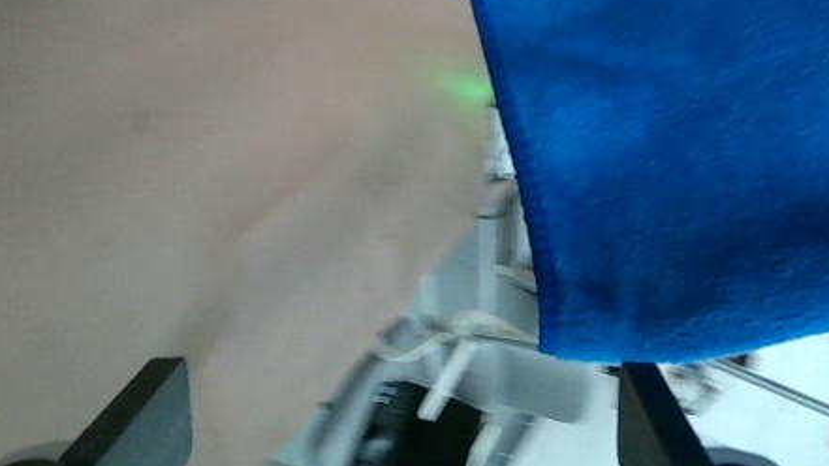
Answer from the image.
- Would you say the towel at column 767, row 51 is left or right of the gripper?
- Right.
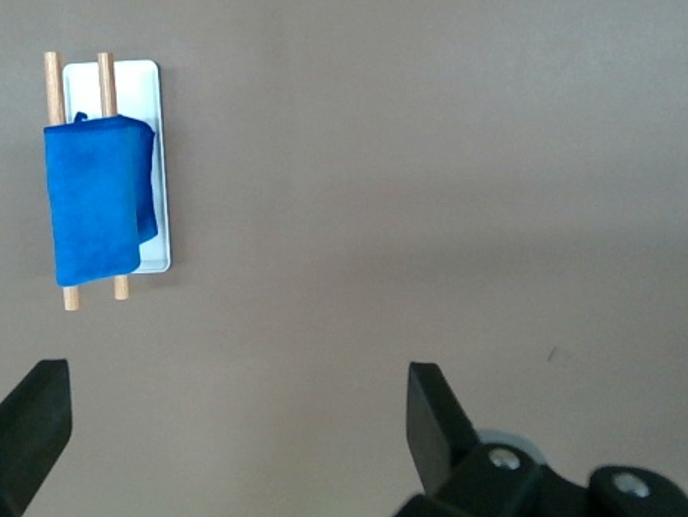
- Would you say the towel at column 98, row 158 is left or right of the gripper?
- Left.
